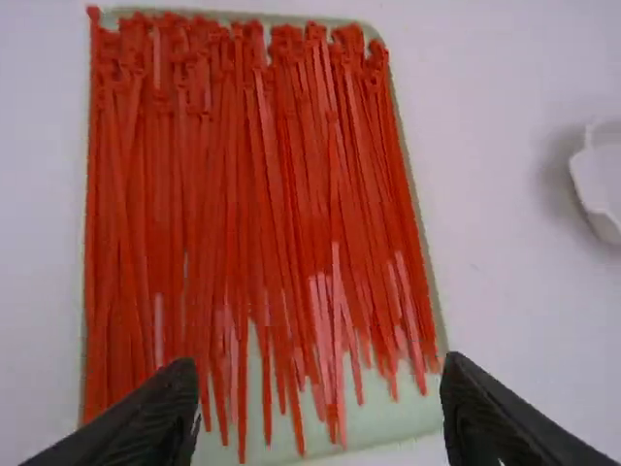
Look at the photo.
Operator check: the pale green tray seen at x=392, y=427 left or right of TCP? right
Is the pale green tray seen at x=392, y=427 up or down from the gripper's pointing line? down
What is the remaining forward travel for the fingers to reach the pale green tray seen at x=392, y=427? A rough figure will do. 12 cm
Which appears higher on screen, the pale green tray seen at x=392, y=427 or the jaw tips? the jaw tips
